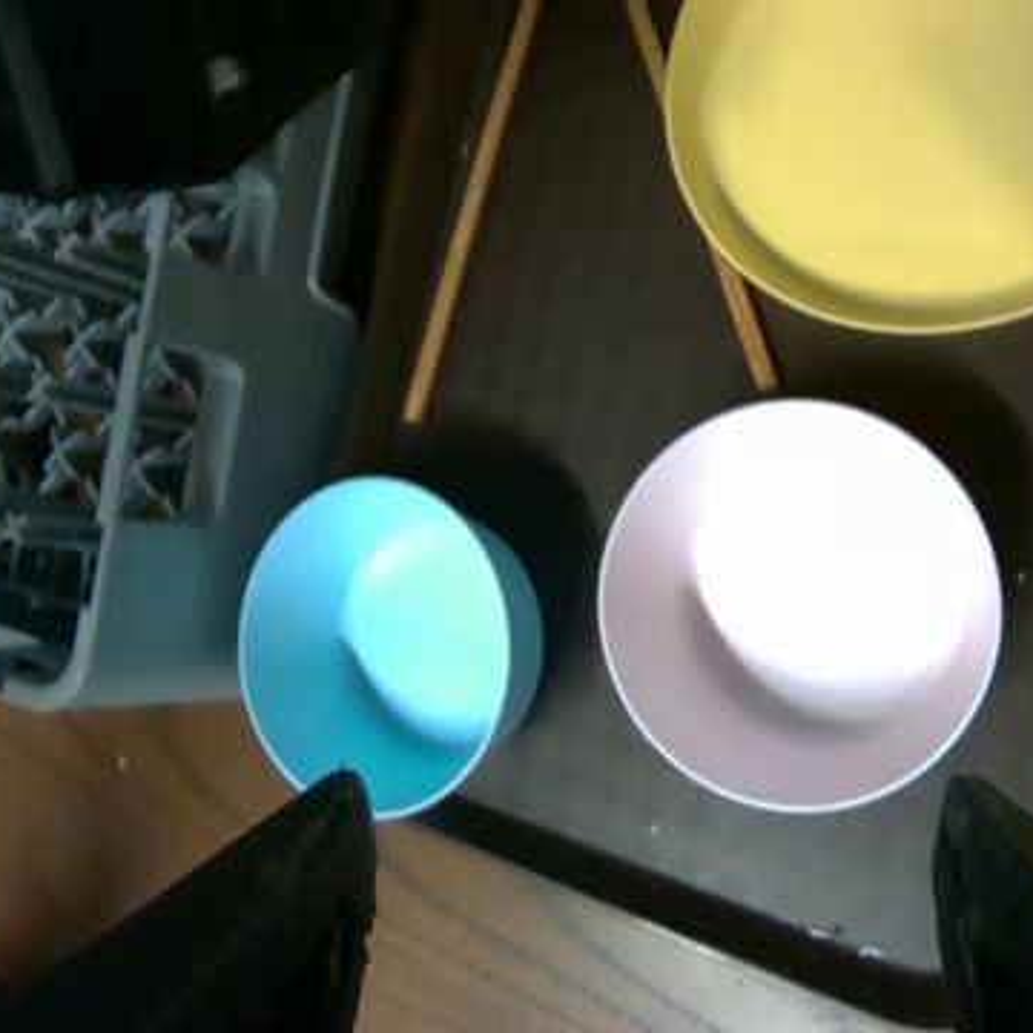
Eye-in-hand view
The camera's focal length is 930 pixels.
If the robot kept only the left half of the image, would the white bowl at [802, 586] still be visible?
no

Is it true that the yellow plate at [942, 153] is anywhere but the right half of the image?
no

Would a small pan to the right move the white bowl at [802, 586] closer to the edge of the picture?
no

